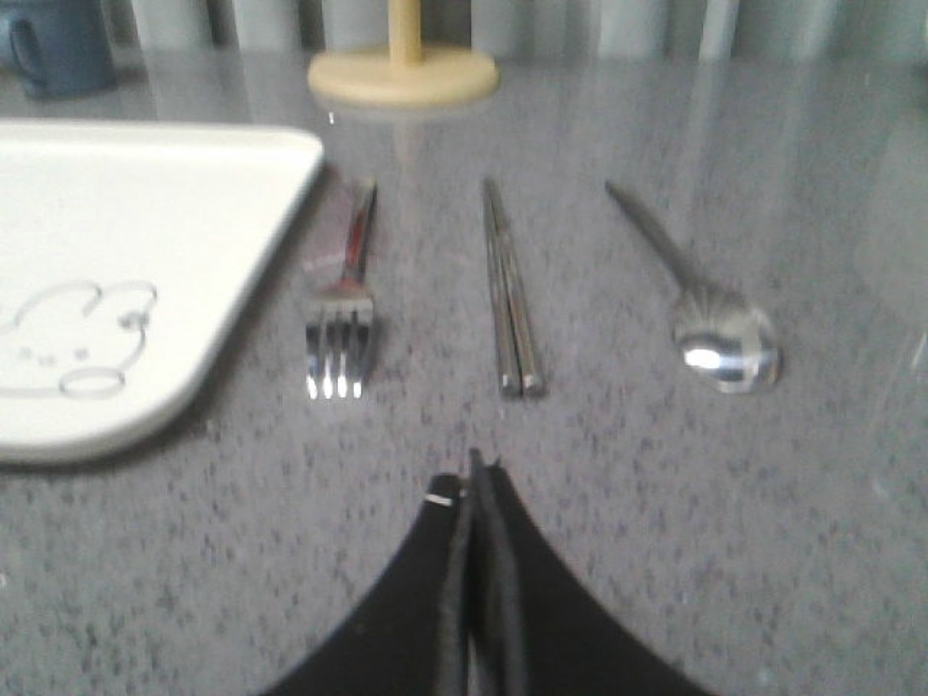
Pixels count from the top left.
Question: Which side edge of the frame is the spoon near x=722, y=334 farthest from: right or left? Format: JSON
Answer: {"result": "left"}

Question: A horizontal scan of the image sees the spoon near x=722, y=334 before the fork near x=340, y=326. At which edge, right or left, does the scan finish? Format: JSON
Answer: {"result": "left"}

